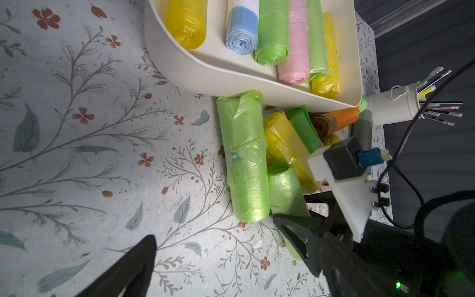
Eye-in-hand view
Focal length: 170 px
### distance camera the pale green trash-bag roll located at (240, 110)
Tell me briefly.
Around 19.8 centimeters.

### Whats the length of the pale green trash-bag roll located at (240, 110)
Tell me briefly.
About 13.8 centimeters, I think.

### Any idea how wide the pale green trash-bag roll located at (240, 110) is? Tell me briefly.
Around 4.9 centimeters across.

